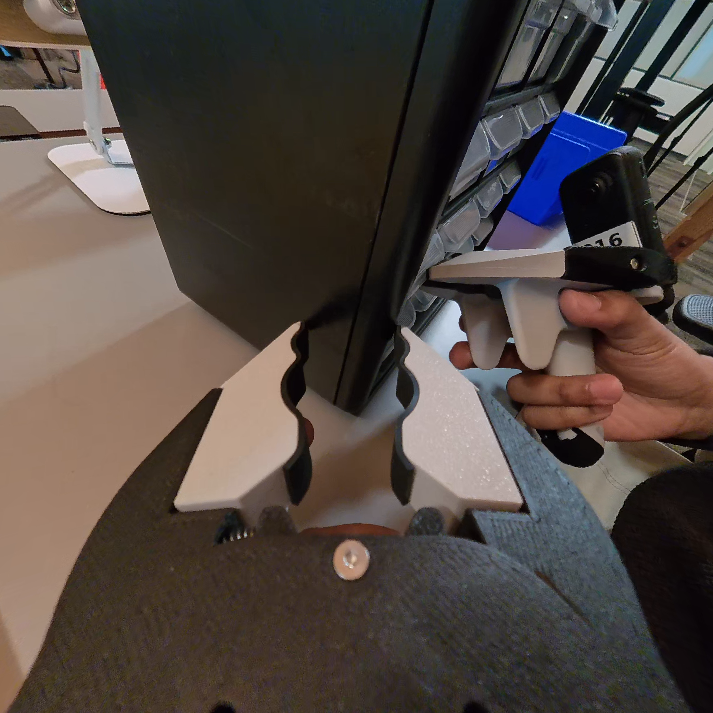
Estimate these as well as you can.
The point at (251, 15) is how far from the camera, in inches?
3.2
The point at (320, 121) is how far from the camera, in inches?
3.5
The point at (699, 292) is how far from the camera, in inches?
79.2
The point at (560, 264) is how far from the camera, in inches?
5.7
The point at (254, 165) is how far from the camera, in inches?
4.4
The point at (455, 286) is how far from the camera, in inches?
6.6
